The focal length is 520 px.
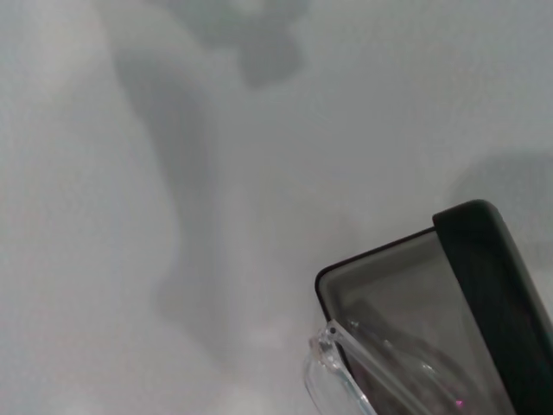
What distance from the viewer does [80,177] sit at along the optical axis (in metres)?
0.265

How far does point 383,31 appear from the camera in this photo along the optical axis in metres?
0.273

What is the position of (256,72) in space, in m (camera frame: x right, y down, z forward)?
(-0.014, -0.071, 0.272)

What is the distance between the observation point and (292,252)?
0.834ft

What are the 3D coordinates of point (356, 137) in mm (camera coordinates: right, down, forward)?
(37, -36, 263)

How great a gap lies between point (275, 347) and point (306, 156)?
9.4cm

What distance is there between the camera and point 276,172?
26.2 cm

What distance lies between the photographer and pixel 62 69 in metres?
0.276

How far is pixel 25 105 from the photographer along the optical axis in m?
0.273

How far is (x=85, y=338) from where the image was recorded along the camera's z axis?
25.1cm

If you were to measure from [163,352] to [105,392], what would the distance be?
32mm

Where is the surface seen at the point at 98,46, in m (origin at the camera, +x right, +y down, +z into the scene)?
(-0.097, -0.086, 0.277)

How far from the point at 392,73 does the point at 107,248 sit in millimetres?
168

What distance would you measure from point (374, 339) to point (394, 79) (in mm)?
129

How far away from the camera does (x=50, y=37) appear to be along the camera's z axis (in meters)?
0.279

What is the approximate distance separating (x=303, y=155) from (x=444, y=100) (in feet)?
0.249

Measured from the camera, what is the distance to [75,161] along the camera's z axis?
0.267 m

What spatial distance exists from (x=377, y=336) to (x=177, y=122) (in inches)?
5.69
